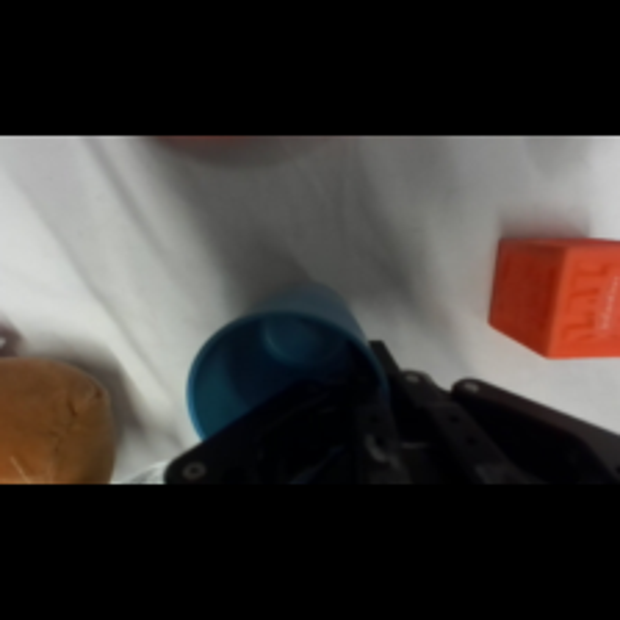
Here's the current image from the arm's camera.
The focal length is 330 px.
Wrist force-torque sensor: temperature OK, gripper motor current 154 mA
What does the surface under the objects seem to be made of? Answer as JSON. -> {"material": "fabric"}
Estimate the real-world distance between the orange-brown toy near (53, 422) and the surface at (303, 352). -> 12.9 cm
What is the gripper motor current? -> 154 mA
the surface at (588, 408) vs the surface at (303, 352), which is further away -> the surface at (588, 408)
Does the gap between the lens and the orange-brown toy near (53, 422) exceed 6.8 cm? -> yes
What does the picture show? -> A black robotic gripper is at a blue cup on a white cloth, with a red-orange block to the right and a rounded orange-brown object to the left.
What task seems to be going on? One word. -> Grasping
